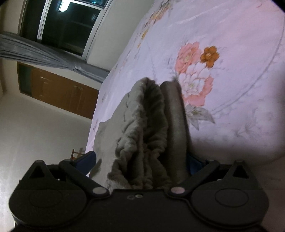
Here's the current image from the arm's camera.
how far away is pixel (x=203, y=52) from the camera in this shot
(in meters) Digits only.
0.141
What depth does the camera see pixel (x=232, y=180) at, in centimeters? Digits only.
5.4
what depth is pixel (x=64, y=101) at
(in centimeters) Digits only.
231.1
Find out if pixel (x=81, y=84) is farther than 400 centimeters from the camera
no
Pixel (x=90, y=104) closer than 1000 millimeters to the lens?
no
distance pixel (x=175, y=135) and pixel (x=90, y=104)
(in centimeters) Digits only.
250.2
